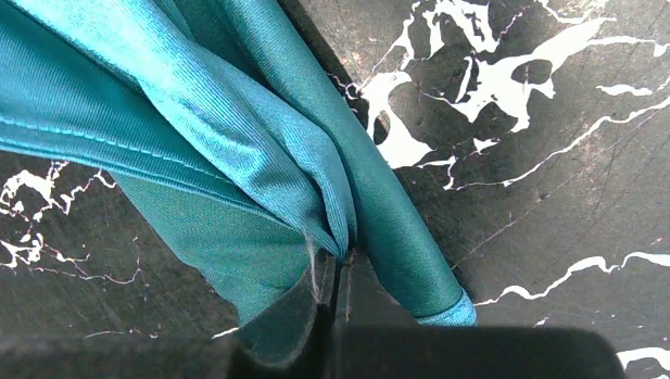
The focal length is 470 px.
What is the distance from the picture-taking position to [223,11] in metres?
0.128

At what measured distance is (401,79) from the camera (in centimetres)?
12.8

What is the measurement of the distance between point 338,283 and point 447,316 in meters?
0.052

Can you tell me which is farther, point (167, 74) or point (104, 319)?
point (104, 319)

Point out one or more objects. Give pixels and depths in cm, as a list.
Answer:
- napkin [122, 77]: 13.1 cm

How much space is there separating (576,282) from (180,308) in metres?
0.142

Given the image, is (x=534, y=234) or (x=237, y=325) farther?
(x=237, y=325)

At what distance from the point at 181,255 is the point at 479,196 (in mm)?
102

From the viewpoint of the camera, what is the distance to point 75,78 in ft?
0.435

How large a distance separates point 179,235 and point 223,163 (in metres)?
0.045

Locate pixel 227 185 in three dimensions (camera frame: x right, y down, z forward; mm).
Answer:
(-31, -1, 139)

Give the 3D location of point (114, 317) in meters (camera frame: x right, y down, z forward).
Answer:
(-0.091, 0.053, 0.199)

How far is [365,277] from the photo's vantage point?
113mm

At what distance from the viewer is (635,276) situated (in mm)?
129

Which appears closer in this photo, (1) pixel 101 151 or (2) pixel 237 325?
(1) pixel 101 151

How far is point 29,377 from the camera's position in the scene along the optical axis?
0.106ft

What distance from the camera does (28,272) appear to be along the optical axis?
0.665 feet

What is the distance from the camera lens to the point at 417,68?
0.126 meters
